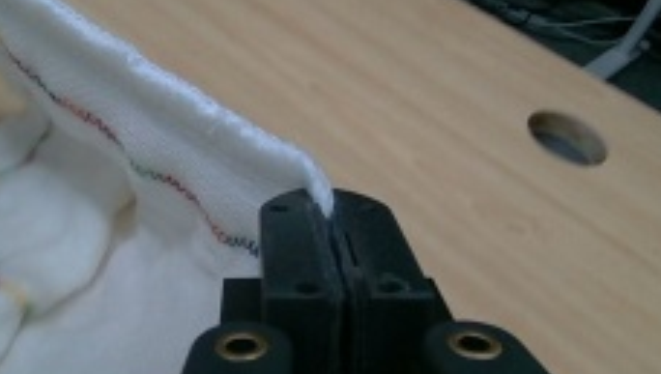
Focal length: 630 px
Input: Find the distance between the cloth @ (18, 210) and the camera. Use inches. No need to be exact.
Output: 10 in
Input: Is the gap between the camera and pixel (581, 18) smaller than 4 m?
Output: yes
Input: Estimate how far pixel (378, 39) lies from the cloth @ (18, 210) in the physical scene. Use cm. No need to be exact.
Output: 26 cm
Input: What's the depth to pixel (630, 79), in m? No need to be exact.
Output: 1.91 m
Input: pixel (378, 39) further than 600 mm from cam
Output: no
